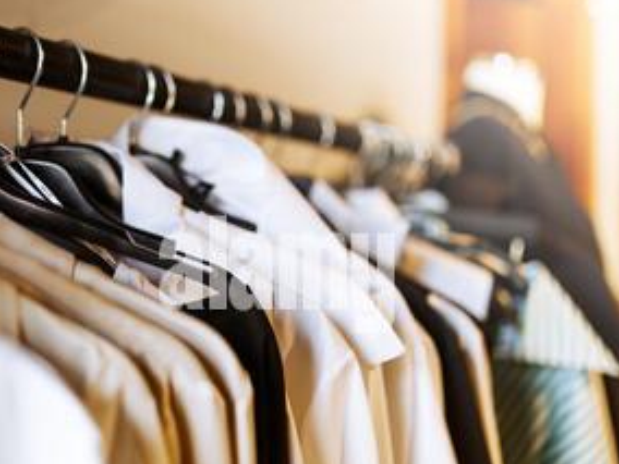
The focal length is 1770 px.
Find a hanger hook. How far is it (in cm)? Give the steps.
Location: (31, 86)
Opposite edges: (20, 147), (38, 35)
Size in pixels = √((38 - 20)² + (147 - 35)²) = 113 px
Real size ≈ 9.1 cm
Distance from the camera = focal length · real size / size in pixels = 1770 · 9.1 / 113 = 142.5 cm
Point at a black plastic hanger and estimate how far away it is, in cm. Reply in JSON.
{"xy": [7, 188], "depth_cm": 135.8}
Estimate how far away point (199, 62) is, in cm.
207.2
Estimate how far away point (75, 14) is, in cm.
180.5
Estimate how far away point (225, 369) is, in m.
1.249
